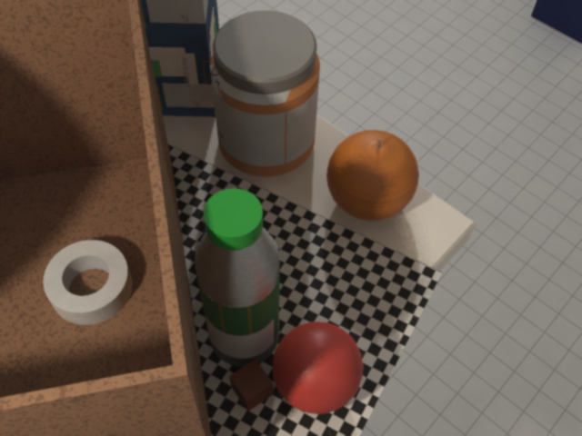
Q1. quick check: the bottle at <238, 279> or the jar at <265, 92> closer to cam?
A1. bottle

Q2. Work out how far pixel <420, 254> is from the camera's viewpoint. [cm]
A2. 51.9

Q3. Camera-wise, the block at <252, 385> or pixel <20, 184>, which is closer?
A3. block at <252, 385>

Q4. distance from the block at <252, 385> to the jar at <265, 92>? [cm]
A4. 19.5

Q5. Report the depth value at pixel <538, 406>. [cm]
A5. 137.1

